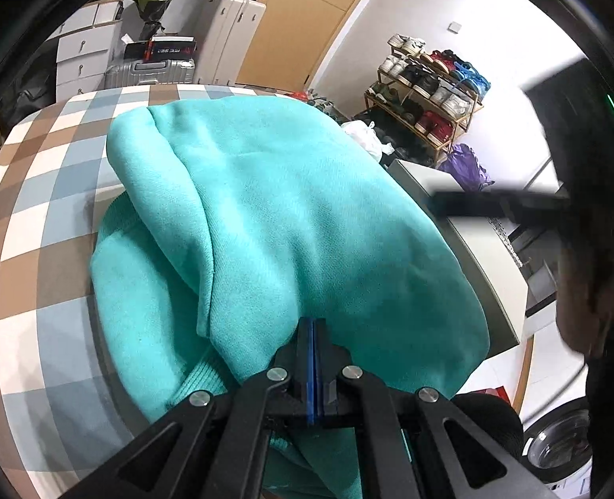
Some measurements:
| camera depth of the teal sweatshirt at (307, 233) (centimeters) | 11.6 |
| more remote of point (364, 131) and point (301, 86) | point (301, 86) |
| depth at point (259, 320) (centimeters) | 9.7 |
| farthest of point (335, 315) and point (254, 387) | point (335, 315) |
| point (160, 398) camera distance (centimeters) | 7.5 |
| distance from camera to point (336, 417) (centimeters) | 6.1 |
| d(the teal sweatshirt at (307, 233), point (301, 86)) (centimeters) | 241.9 |
